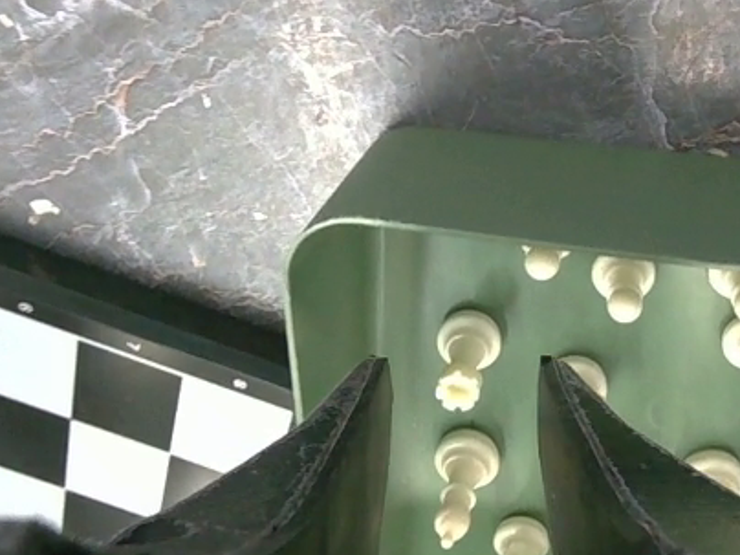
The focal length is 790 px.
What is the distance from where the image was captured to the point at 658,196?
153 mm

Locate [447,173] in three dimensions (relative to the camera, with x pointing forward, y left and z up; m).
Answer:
(0.164, -0.017, 0.022)

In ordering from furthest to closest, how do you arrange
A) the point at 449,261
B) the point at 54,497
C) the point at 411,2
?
the point at 54,497
the point at 449,261
the point at 411,2

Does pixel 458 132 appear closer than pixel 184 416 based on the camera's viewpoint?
Yes

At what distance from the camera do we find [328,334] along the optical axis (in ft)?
0.591

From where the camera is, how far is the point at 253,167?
21.3 cm

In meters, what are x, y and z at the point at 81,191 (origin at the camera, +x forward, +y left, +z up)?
(0.230, 0.078, 0.024)

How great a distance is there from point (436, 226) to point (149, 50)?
0.103m

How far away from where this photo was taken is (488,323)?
0.696 feet

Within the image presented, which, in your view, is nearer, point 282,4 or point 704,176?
point 704,176

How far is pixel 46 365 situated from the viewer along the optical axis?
0.243 metres

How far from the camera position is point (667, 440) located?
22.1 cm

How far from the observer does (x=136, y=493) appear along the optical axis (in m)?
0.262

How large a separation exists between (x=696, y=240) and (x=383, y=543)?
0.175 meters

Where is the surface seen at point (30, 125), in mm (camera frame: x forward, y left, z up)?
(224, 89, 41)

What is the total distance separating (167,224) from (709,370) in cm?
15.6

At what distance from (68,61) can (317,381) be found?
10.7 centimetres

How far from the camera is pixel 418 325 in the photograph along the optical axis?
0.224 m

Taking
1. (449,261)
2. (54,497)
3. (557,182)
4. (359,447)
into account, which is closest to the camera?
(359,447)

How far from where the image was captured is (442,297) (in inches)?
8.56

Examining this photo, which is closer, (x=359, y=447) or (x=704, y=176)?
(x=359, y=447)

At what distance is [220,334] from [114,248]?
40 millimetres

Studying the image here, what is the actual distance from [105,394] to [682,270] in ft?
0.552
